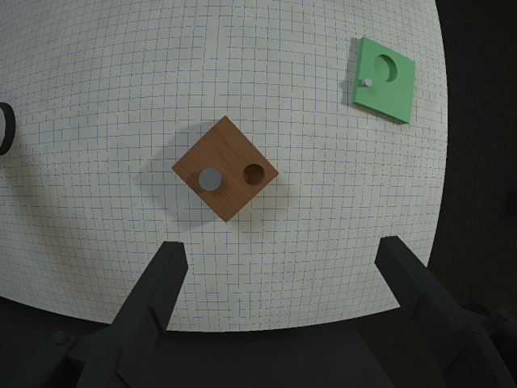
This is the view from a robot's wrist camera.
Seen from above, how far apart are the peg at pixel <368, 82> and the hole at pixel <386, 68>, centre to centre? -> about 4.9 centimeters
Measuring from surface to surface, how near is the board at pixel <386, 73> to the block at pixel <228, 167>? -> about 14.3 centimeters
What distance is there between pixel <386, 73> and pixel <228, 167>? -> about 27.0 centimeters
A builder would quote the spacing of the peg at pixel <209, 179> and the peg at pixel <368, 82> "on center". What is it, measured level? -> about 24.1 centimeters
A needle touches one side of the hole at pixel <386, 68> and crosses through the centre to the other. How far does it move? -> about 4.3 centimeters
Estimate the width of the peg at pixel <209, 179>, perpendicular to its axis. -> about 2.5 centimeters
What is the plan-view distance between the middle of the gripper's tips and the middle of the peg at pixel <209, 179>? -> about 4.3 centimeters
